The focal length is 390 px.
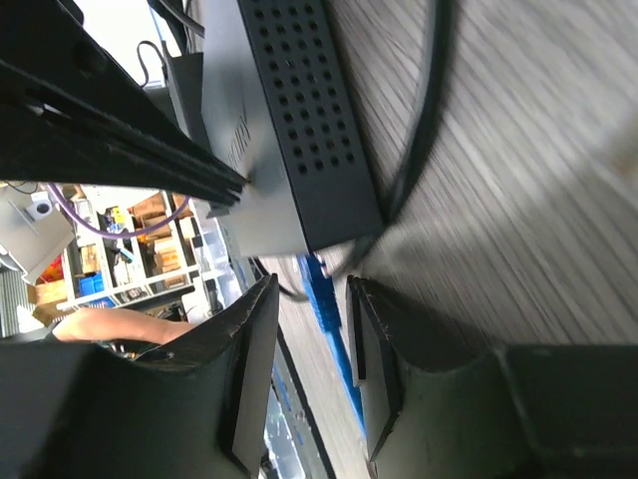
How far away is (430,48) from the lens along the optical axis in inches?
3.10

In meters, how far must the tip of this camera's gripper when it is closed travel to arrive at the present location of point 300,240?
0.039

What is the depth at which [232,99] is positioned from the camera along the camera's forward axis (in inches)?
5.89

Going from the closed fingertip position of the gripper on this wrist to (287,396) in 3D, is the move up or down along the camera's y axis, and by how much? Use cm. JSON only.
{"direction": "down", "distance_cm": 14.5}

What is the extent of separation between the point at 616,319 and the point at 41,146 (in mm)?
129

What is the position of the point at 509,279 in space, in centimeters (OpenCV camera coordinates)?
(4.0, 0.9, 8.2)

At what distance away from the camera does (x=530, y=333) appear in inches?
3.16

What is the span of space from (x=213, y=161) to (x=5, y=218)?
88.6 cm

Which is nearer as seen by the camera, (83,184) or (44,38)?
(44,38)

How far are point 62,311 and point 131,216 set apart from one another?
1001 mm

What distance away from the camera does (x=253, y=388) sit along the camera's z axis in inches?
3.79

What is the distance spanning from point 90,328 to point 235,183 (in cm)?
90.8

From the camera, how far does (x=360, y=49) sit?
0.360 ft

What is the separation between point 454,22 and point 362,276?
0.095m

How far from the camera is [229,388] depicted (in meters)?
0.075

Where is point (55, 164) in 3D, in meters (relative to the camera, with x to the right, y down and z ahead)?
(-0.070, -0.020, 0.103)

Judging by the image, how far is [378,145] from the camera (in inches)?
4.51

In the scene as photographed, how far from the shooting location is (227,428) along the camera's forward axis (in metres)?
0.073

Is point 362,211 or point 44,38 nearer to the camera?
point 44,38

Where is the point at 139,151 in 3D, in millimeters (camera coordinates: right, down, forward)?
(-58, -28, 123)

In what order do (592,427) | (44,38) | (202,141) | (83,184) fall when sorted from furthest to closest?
1. (202,141)
2. (83,184)
3. (44,38)
4. (592,427)

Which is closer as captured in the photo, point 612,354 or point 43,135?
point 612,354

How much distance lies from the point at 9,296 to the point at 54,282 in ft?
1.084

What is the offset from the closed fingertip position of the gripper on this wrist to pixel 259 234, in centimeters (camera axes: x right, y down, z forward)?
(-2.4, -2.0, 2.0)

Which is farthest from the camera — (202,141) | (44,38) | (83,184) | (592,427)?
(202,141)

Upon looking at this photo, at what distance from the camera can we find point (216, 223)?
21.16 inches

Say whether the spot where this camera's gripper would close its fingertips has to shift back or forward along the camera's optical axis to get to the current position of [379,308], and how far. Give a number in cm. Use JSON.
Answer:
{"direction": "back", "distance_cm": 4.2}
